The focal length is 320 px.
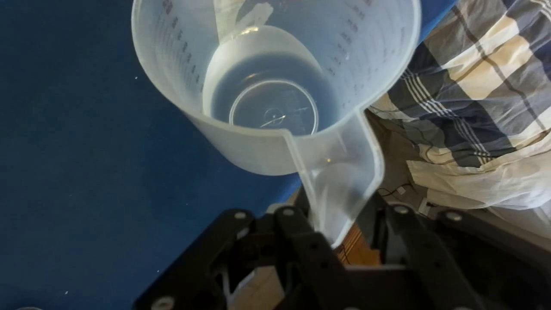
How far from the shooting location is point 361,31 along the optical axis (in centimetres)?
18.9

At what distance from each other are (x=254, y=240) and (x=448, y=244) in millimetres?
74

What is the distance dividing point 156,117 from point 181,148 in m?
0.039

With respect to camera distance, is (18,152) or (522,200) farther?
(522,200)

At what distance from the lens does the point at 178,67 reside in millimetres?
186

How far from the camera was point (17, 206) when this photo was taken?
29.4 centimetres

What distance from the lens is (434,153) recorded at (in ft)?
3.301

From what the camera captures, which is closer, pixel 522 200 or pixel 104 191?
pixel 104 191

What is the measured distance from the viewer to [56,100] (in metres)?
0.284

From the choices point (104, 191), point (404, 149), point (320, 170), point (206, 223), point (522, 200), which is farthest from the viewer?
point (404, 149)

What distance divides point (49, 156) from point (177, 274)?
0.275 metres

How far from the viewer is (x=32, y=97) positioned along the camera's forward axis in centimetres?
27.8

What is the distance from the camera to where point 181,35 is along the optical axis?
0.609 ft

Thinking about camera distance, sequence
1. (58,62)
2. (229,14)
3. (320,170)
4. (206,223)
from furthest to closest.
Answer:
1. (206,223)
2. (58,62)
3. (229,14)
4. (320,170)

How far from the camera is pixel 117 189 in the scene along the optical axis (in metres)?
0.319

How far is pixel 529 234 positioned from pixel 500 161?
0.520m

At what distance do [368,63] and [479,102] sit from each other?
757 millimetres

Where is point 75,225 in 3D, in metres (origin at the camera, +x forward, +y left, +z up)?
(0.315, 0.201, -0.068)

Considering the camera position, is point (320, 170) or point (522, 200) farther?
point (522, 200)

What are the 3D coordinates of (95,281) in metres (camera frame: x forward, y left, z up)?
(0.334, 0.193, -0.131)

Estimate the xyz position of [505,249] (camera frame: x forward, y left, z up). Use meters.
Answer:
(0.104, -0.075, -0.030)

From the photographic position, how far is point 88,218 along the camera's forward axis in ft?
1.040

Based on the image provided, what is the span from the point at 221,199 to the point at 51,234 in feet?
0.550
